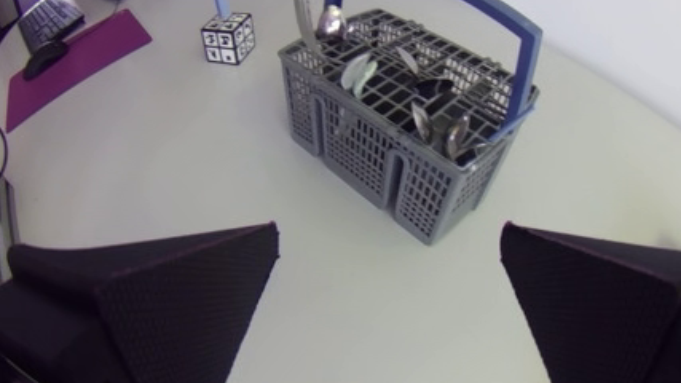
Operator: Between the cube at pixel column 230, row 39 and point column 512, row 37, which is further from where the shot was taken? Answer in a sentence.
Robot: My answer is point column 512, row 37.
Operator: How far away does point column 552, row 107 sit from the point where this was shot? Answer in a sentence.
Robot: It's 46.0cm away.
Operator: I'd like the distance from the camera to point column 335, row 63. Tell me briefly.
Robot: Somewhere near 32.1cm.
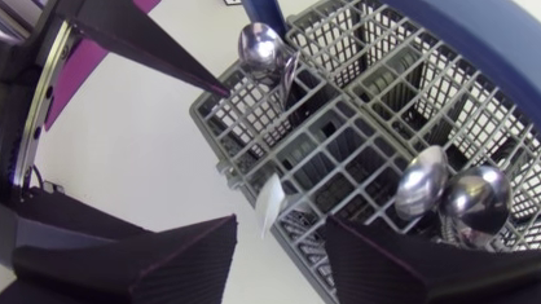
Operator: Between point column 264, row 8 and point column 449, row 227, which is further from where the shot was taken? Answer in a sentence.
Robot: My answer is point column 264, row 8.
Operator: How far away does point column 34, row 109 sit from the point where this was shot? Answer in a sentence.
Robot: It's 10.1cm away.
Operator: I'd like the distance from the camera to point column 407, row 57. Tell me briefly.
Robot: Somewhere near 15.6cm.
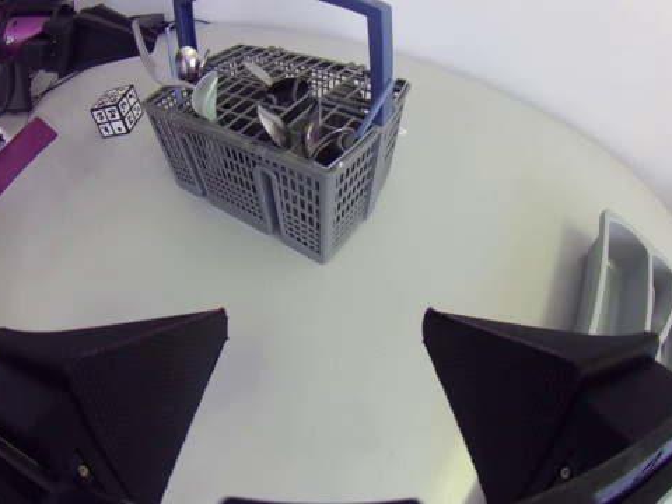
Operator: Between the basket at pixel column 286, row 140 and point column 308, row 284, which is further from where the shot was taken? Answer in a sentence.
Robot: My answer is point column 308, row 284.
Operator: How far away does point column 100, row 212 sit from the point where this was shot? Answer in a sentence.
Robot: It's 31.8cm away.
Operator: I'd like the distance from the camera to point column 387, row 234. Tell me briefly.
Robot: Somewhere near 31.2cm.
